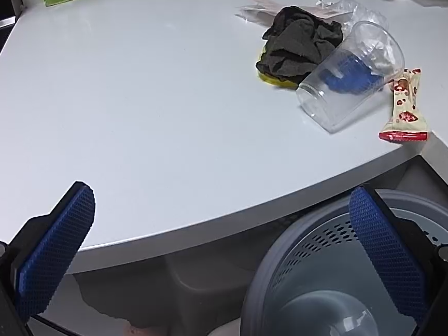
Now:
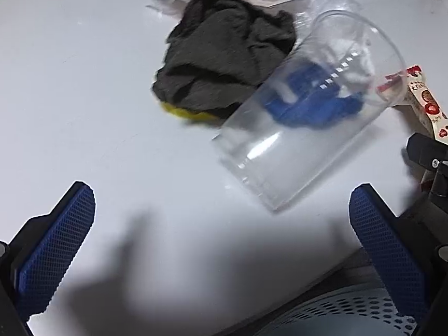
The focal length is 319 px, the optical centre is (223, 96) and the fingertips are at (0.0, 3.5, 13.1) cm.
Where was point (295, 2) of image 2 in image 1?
[342, 15]
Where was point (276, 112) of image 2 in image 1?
[330, 83]
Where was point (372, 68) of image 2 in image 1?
[392, 59]
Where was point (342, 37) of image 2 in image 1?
[372, 38]
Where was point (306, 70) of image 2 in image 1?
[348, 59]
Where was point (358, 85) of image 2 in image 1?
[383, 69]
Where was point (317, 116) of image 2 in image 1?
[356, 86]
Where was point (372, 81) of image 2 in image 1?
[392, 67]
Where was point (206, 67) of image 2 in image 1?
[292, 51]
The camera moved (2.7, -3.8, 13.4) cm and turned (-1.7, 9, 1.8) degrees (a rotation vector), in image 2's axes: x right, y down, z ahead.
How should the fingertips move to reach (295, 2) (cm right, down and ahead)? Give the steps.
Same point in image 1: (342, 15)
Lens distortion: too large to triangulate
Depth by eye ≈ 23.6 cm
Right of the camera ≈ 5.7 cm
Down from the camera ≈ -7.3 cm
From the fingertips = (right, down, depth) − fingertips = (5.7, -7.3, 23.6) − (0.0, 3.5, 13.1) = (5.7, -10.8, 10.5) cm
Would the fingertips close on that exact spot? no
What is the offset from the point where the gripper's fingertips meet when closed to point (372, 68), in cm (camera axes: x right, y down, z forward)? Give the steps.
Same point in image 1: (392, 59)
Lens distortion: too large to triangulate
Depth by eye ≈ 14.8 cm
Right of the camera ≈ 7.5 cm
Down from the camera ≈ -1.4 cm
From the fingertips = (right, down, depth) − fingertips = (7.5, -1.4, 14.8) − (0.0, 3.5, 13.1) = (7.5, -4.9, 1.7) cm
Would the fingertips close on that exact spot? no
